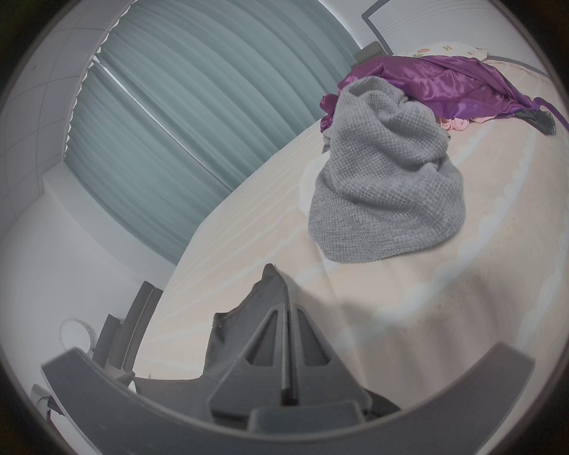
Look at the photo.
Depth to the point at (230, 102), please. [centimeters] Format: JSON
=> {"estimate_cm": 100.6}
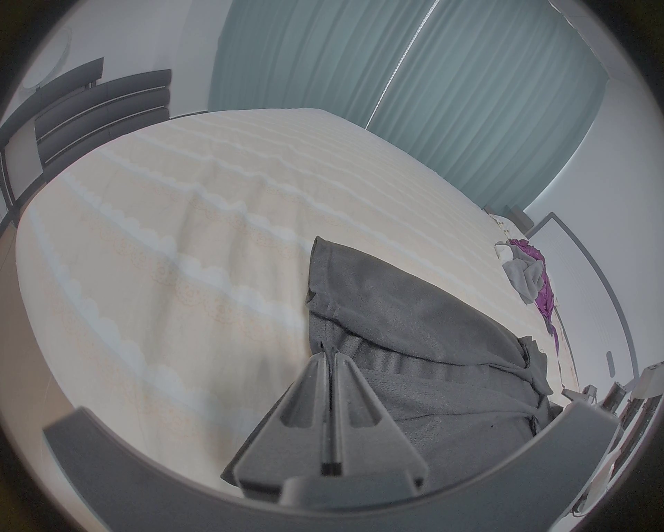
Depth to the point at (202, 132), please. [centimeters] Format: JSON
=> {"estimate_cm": 25.7}
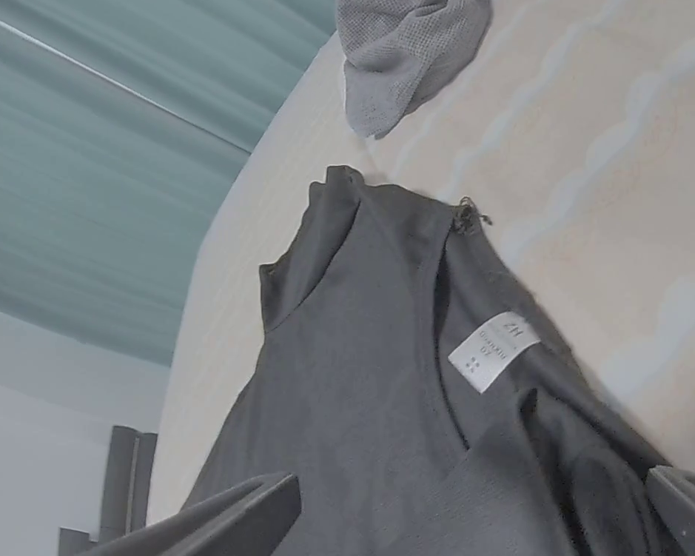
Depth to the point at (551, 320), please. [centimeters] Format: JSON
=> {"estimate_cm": 13.1}
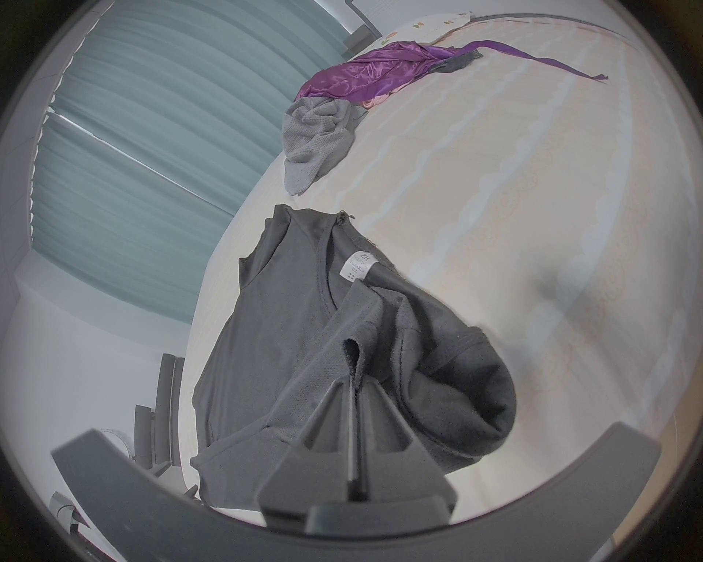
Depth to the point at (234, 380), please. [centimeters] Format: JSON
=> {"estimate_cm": 23.6}
